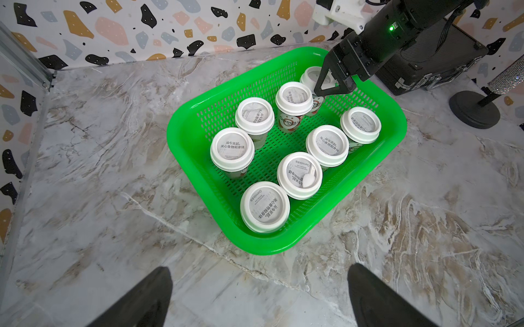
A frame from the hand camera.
Q1. How far is it from the fingertips to the green basket at <264, 247>?
(A) 13.1 centimeters (B) 6.7 centimeters
A1. (A) 13.1 centimeters

